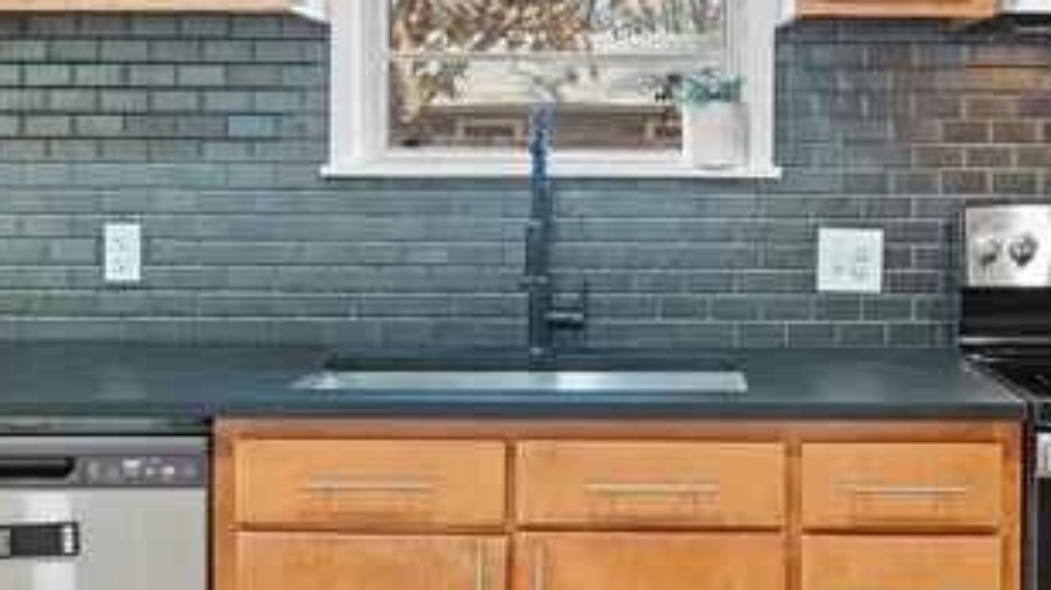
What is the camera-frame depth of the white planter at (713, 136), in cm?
277.3
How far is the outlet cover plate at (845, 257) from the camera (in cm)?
275.2
